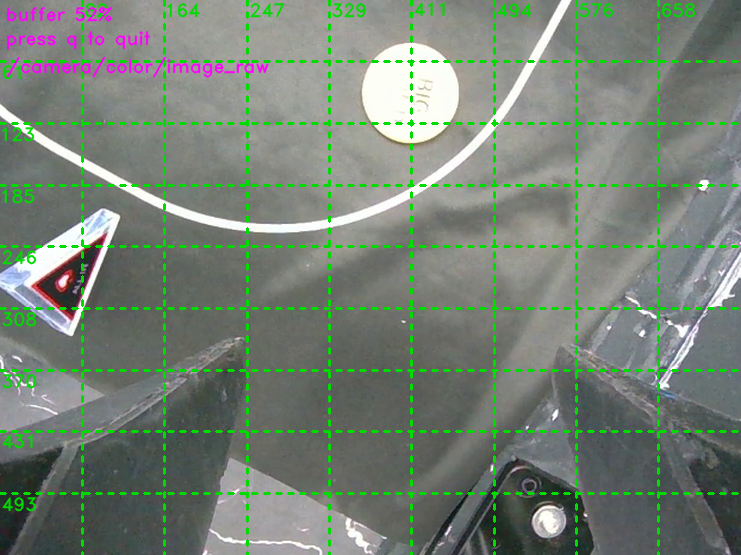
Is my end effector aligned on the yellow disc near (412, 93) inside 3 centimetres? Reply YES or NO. YES
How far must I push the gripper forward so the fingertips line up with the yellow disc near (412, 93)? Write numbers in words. seventeen centimetres
